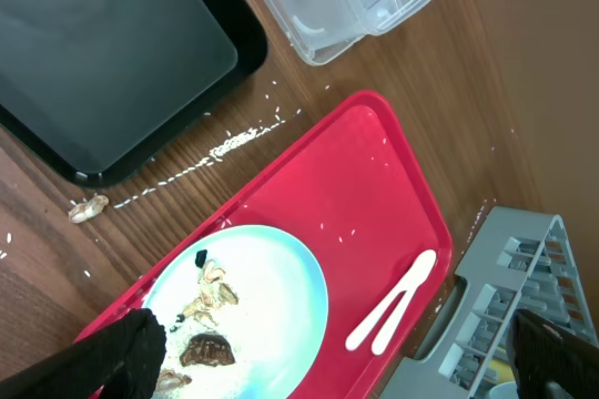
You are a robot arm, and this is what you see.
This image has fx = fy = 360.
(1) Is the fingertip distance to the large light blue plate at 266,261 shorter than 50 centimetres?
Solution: yes
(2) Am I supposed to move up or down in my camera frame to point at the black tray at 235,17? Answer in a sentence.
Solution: To be aimed dead at the black tray at 235,17, I should move in my camera view up.
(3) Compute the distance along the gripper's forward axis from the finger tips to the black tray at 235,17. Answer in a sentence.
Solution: For the fingertips to be even with the black tray at 235,17, the arm must advance 26.5 centimetres.
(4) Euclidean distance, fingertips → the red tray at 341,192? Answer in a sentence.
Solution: The gap from the gripper tips to the red tray at 341,192 is around 31.6 centimetres.
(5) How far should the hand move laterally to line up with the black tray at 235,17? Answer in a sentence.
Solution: The left-right offset of the black tray at 235,17 with respect to the end effector is 8.3 centimetres left.
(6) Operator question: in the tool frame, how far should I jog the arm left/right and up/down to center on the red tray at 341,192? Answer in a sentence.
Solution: Aligning the claw with the red tray at 341,192 in the tool frame takes 0.7 centimetres right and 9.9 centimetres down.
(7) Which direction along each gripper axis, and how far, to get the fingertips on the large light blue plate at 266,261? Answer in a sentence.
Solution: The TCP reaches the large light blue plate at 266,261 after a tool-frame translation of 6.5 centimetres left, 13.2 centimetres down and 21.3 centimetres forward.
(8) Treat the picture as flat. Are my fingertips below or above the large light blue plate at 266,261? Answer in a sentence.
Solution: The fingertips appear below the large light blue plate at 266,261 in the picture.
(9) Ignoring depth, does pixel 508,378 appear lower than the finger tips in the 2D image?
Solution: Yes.
